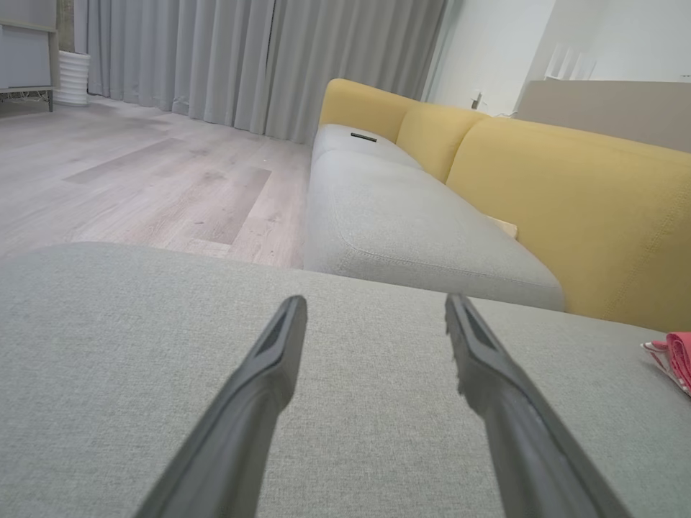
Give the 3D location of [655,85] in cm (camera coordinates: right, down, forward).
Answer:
(97.0, -55.0, 101.6)

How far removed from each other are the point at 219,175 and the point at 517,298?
1.775 m

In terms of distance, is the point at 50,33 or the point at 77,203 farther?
the point at 50,33

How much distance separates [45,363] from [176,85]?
151.21 inches

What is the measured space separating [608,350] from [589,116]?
4.024ft

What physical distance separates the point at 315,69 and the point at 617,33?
2.566m

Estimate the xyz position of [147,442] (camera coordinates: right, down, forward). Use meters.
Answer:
(-0.118, 0.110, 0.211)

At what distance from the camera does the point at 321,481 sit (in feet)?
0.684

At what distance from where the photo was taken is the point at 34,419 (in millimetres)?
213

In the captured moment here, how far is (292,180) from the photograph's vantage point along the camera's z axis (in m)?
2.335

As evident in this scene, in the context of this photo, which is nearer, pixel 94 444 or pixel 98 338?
pixel 94 444

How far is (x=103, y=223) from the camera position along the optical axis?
1.242 meters

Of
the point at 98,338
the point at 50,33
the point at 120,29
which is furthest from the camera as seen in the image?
the point at 120,29

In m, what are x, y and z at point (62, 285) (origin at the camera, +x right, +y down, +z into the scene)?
(-0.264, 0.025, 0.340)

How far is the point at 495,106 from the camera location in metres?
2.006

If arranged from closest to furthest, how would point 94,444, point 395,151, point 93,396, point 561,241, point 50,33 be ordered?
point 94,444 → point 93,396 → point 561,241 → point 395,151 → point 50,33

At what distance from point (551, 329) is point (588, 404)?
0.491ft

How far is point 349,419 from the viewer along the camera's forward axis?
0.251m

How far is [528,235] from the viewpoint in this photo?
100.5 cm

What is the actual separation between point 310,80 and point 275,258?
2789 mm

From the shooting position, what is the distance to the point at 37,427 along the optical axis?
0.208 meters

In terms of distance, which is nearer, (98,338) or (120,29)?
(98,338)

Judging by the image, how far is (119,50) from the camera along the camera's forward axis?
128.68 inches
